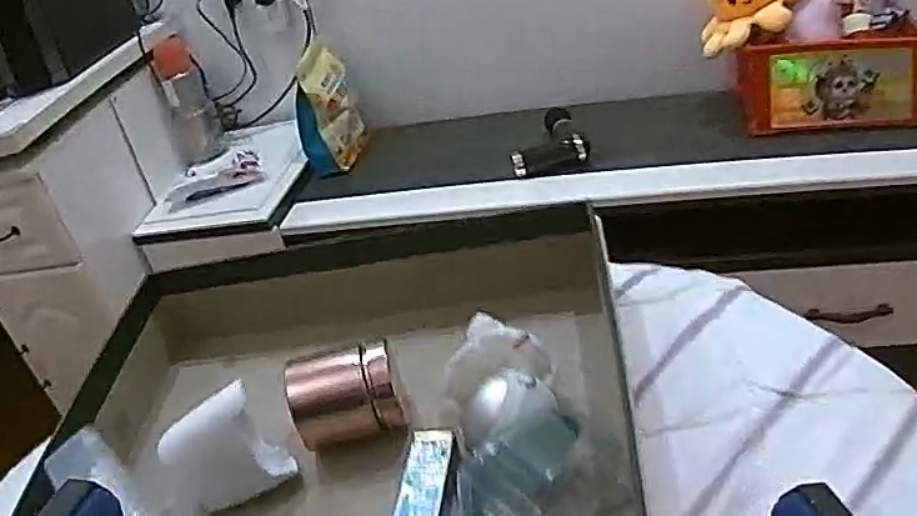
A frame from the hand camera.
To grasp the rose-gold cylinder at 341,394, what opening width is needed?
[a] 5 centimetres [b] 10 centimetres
[a] 5 centimetres
